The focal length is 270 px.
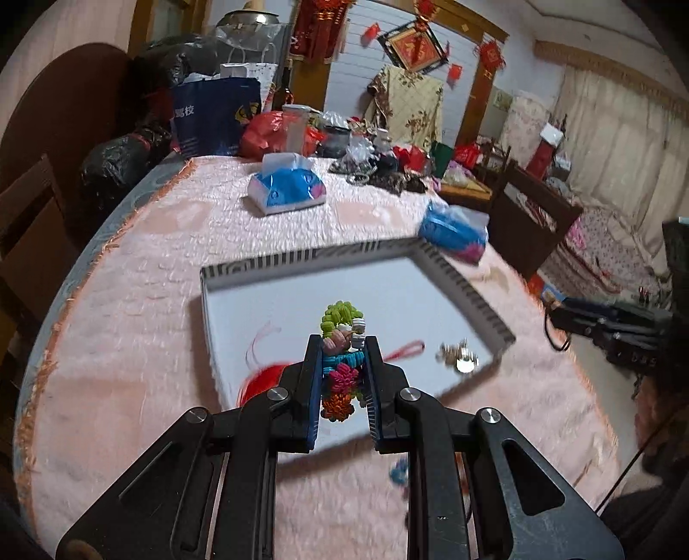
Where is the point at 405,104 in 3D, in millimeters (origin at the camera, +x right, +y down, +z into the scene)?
(707, -1926, 2352)

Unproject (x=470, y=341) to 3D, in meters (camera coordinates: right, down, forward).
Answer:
(0.169, 0.077, 0.309)

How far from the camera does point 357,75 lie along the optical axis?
2.128 metres

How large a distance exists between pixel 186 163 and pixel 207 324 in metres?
0.630

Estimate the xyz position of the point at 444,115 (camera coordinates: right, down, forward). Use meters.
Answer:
(1.277, -2.047, 2.611)

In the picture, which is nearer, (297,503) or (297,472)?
(297,503)

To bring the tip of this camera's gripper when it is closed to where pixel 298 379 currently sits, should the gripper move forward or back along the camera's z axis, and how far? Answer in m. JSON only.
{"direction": "back", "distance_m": 0.046}

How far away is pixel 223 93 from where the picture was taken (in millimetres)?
578

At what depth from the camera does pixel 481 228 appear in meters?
0.431

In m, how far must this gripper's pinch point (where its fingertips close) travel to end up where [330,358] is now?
0.022

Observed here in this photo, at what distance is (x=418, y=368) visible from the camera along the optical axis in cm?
26.9

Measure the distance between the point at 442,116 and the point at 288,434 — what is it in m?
3.509

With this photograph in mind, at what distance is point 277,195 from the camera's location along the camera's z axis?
0.455 meters

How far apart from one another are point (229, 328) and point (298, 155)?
0.356 metres

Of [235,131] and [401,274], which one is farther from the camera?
[235,131]

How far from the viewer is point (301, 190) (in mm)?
474

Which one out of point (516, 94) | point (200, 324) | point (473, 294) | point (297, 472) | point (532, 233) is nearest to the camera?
point (297, 472)

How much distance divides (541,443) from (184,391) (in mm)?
397

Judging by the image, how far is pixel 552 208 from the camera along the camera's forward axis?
672mm

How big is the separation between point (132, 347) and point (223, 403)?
0.143 m

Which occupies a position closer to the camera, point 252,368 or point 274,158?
point 252,368

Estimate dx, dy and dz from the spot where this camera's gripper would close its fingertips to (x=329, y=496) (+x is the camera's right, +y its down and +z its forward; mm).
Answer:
(-9, 138, 32)

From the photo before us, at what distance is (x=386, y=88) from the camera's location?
85.77 inches

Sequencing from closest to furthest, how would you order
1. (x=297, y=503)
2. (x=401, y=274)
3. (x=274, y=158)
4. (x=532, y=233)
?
(x=297, y=503) < (x=401, y=274) < (x=274, y=158) < (x=532, y=233)

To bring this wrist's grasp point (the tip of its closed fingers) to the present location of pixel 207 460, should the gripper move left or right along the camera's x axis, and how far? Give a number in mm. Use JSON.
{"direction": "left", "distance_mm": 36}

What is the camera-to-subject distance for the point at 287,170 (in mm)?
458

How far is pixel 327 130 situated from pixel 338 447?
804mm
